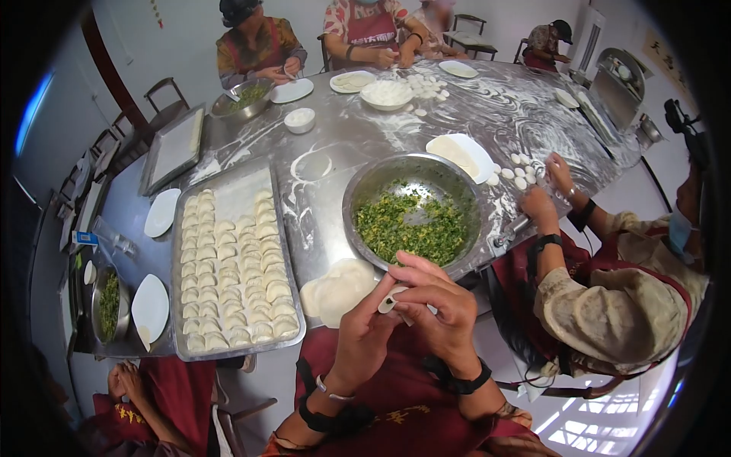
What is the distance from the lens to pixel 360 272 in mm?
454

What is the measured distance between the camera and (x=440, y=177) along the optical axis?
513 mm

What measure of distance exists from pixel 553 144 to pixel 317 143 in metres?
0.900

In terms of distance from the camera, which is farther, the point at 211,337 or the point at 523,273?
the point at 523,273

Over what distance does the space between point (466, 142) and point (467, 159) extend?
0.065 meters

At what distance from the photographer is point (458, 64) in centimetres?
90.1

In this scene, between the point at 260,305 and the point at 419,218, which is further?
the point at 419,218

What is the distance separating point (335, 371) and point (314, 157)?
0.549 m

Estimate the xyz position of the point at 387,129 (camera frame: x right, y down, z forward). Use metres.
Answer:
(0.076, -0.291, 0.674)

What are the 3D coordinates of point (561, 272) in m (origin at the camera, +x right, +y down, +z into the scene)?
(0.345, 0.083, 0.289)

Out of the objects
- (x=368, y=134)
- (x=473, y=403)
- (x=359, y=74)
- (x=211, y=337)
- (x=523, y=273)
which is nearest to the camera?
(x=473, y=403)

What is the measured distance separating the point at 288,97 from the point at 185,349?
3.037ft

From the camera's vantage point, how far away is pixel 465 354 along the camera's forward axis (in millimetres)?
220

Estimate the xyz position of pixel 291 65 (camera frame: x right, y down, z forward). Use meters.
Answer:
(-0.311, -0.689, 0.811)

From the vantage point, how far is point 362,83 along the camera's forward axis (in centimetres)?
80.8

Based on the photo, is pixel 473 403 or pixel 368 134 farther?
pixel 368 134

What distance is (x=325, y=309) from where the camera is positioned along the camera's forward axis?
42.2cm

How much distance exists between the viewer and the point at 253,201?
0.561m

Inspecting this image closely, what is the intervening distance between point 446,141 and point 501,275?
0.399 m

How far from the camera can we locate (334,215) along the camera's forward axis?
536 millimetres

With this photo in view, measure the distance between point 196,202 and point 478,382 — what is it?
768mm

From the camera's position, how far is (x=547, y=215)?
374 mm

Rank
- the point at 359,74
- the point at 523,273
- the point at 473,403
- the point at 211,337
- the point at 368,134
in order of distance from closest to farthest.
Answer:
1. the point at 473,403
2. the point at 211,337
3. the point at 523,273
4. the point at 368,134
5. the point at 359,74
